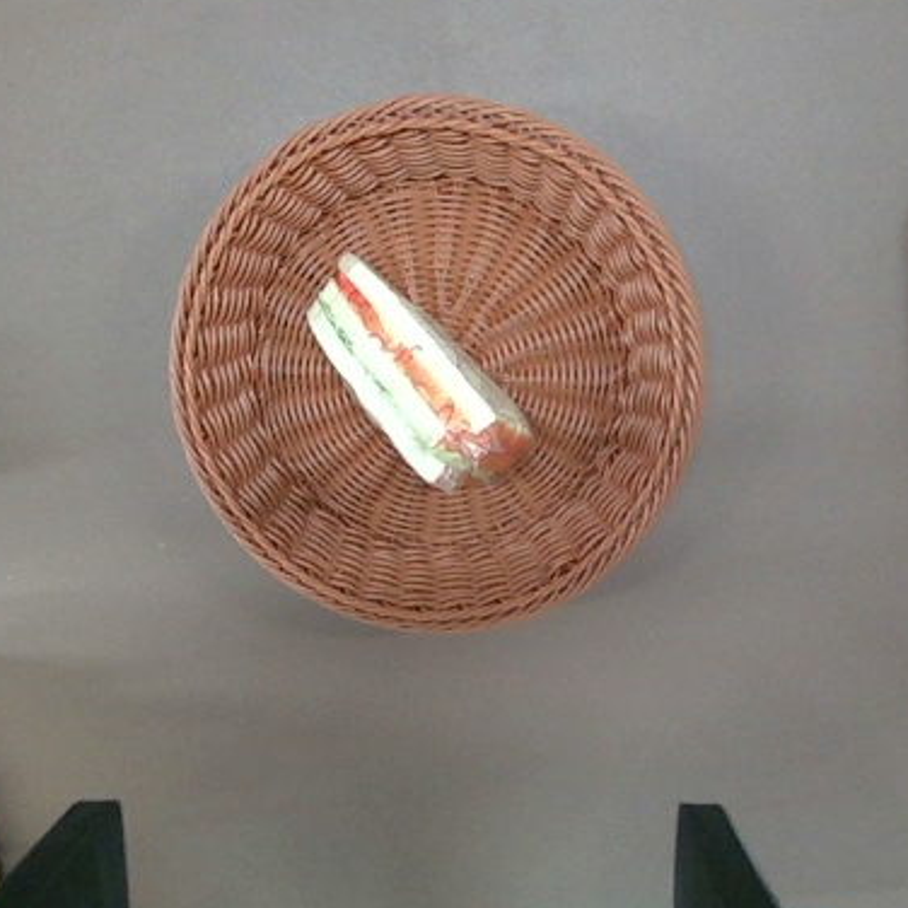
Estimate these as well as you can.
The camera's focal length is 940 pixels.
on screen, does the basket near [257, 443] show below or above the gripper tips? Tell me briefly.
In the image, the basket near [257, 443] is above the gripper tips.
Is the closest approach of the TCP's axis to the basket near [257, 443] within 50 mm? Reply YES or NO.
NO
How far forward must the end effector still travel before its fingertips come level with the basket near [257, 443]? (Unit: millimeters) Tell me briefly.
Around 408 mm forward.
